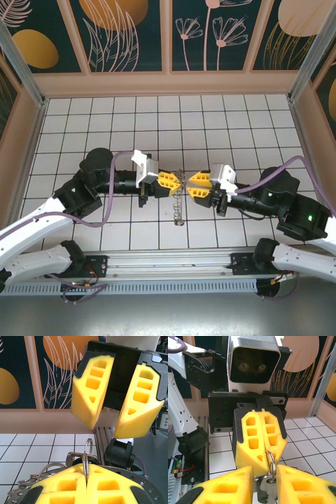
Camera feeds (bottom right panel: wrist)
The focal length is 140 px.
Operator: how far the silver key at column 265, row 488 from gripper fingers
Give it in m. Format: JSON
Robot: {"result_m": 0.053}
